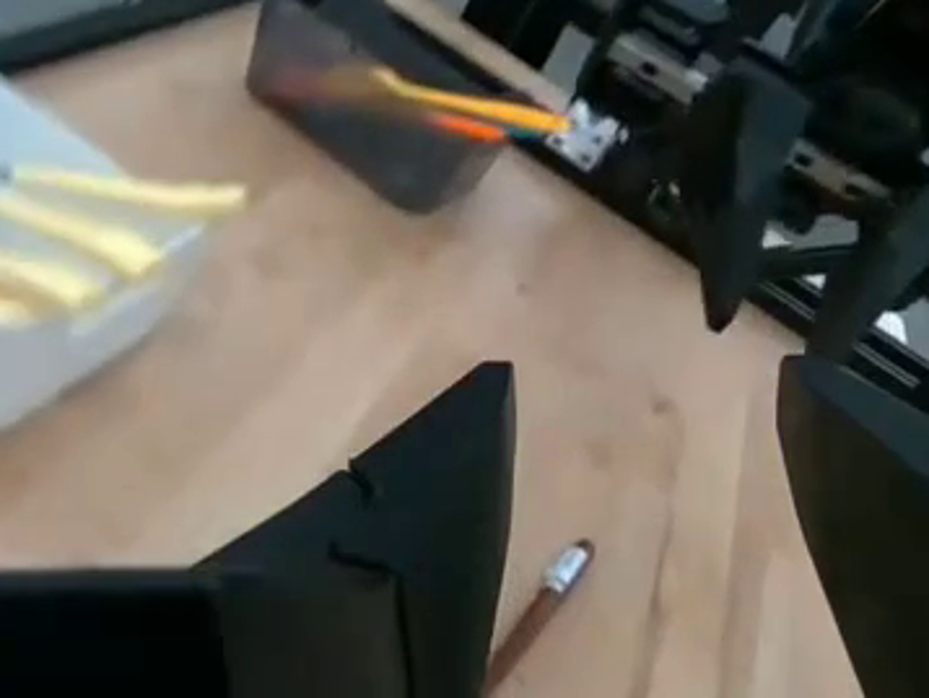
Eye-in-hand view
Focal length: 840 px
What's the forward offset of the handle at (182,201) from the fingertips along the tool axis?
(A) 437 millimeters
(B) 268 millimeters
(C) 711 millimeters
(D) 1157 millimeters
B
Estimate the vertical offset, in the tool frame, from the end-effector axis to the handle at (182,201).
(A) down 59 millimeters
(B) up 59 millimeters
A
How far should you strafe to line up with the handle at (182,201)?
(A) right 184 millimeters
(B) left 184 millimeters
B
